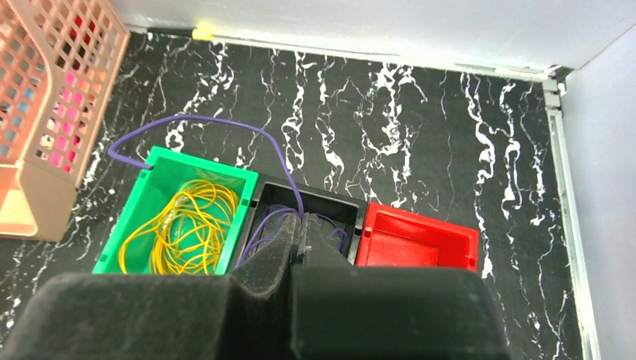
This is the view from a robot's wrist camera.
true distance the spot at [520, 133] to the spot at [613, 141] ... 4 in
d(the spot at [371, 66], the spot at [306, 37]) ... 4 in
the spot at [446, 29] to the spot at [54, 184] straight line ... 22 in
